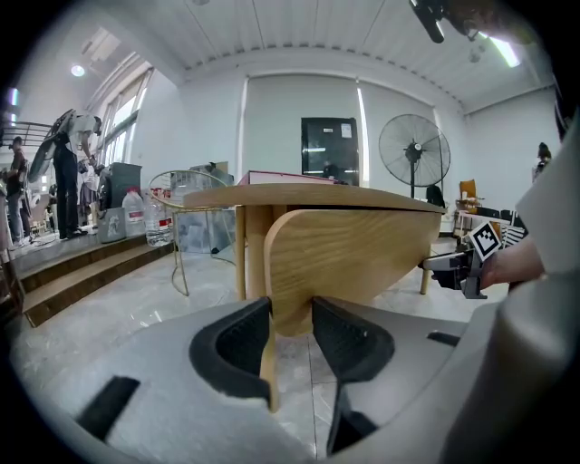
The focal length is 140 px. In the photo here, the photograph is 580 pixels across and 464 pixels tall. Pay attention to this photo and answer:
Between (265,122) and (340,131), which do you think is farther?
(265,122)

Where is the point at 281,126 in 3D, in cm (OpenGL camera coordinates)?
(-11.0, 145.6, -161.9)

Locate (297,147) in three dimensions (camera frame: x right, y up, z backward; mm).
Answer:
(113, 1133, -1670)

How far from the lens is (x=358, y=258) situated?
4.39 inches

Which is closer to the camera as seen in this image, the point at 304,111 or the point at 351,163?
the point at 351,163

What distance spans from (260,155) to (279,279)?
1969 mm

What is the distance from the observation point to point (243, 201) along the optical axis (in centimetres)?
9.7

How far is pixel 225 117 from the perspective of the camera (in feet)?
4.723

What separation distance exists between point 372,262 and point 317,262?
6.6 cm

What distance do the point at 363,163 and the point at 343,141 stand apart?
1195 mm

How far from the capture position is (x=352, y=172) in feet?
2.703

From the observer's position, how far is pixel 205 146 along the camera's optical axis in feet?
4.972

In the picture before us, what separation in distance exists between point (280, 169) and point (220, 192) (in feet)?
5.933

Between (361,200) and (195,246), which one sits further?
(195,246)

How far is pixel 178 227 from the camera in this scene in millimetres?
1168

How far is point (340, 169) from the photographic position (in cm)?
83.2

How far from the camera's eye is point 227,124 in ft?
4.793
